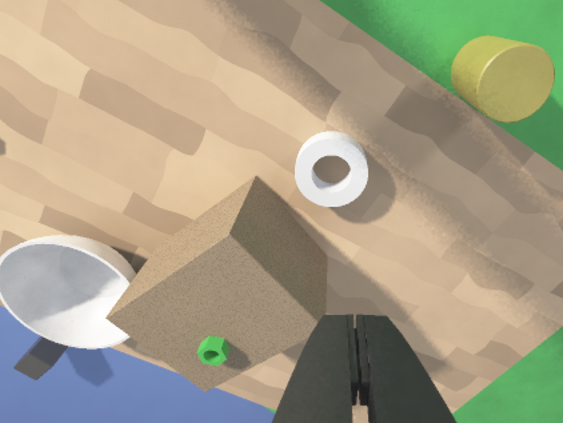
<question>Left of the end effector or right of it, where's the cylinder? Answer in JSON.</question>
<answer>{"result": "right"}</answer>
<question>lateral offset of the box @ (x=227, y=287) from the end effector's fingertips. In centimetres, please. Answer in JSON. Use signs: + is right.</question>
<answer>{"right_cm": -7.8}</answer>
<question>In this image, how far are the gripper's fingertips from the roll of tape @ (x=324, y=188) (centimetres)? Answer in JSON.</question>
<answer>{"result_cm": 19.7}</answer>
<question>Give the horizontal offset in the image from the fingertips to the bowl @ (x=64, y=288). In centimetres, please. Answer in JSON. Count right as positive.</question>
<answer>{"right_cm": -27.0}</answer>
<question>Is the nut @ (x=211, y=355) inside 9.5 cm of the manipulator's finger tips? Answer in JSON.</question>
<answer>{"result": false}</answer>
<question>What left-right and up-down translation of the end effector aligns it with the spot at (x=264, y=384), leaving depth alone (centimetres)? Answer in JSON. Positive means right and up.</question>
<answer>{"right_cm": -8.6, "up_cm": -30.4}</answer>
